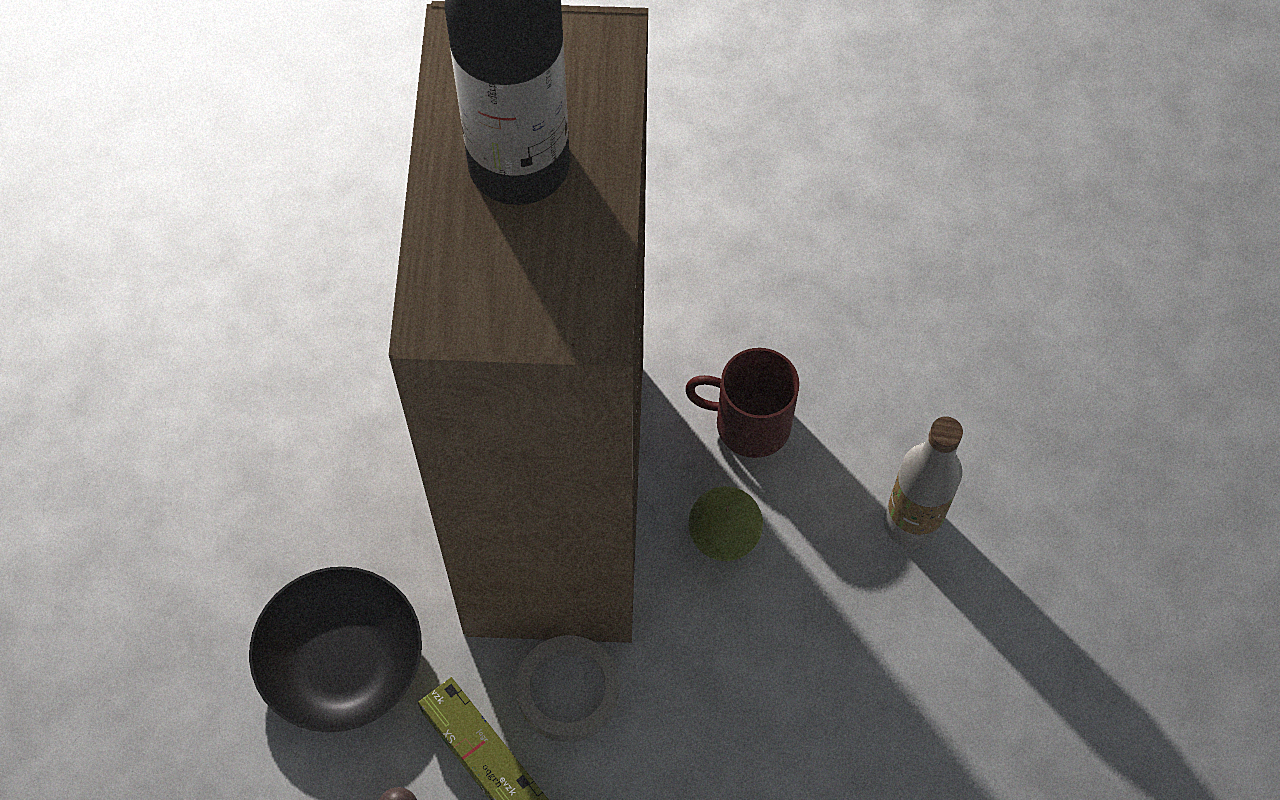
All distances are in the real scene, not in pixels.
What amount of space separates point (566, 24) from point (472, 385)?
30.2 centimetres

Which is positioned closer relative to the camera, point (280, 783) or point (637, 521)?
point (280, 783)

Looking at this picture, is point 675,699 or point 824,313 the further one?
point 824,313

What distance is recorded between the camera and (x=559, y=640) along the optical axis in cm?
181.1

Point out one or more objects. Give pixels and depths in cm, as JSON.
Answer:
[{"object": "mug", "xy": [754, 394], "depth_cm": 195.2}]

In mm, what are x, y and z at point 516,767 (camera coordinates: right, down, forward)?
(-119, 355, 1737)

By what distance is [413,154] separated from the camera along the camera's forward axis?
134.2 cm

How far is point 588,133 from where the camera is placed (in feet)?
4.431

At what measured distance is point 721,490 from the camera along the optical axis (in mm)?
1840

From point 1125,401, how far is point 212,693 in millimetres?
1013

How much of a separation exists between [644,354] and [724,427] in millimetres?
139

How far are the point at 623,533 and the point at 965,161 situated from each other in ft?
2.514

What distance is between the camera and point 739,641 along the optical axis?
1.836 m

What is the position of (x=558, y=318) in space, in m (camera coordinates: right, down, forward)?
(-0.058, -0.058, 1.283)

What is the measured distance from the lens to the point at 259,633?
1805 millimetres

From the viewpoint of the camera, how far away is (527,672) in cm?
179.6

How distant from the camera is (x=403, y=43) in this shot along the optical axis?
84.84 inches

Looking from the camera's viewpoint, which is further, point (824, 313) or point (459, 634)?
point (824, 313)
